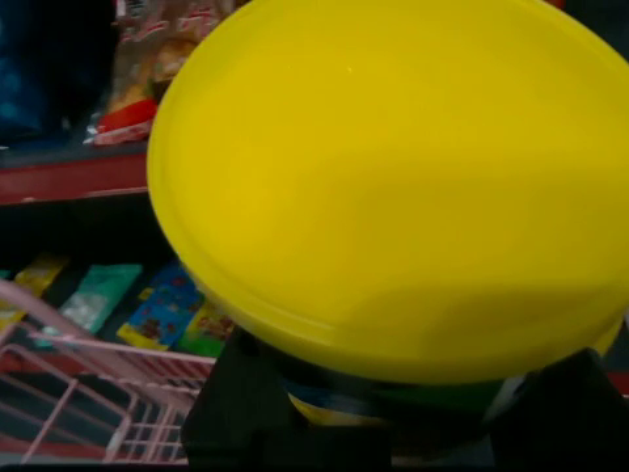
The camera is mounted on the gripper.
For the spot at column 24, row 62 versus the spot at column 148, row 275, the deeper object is the spot at column 148, row 275.
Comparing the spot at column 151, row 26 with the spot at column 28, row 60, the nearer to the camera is the spot at column 151, row 26.
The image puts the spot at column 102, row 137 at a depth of five hundred ten millimetres.
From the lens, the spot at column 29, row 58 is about five hundred eighty-one millimetres away.
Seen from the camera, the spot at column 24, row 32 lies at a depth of five hundred seventy-five millimetres.
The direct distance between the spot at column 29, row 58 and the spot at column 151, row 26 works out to one hundred ninety-six millimetres.
